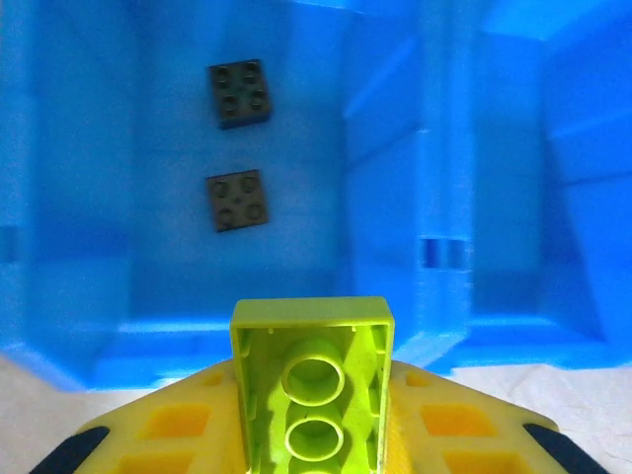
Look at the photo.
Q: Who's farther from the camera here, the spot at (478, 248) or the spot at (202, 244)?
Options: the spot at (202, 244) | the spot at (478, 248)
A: the spot at (478, 248)
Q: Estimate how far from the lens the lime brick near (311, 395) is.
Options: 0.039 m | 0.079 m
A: 0.079 m
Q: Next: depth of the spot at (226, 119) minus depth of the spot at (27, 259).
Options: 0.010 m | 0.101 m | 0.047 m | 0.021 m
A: 0.101 m
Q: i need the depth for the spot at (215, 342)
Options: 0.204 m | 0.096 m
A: 0.204 m
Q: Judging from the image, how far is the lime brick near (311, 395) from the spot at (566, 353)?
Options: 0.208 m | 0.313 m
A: 0.208 m
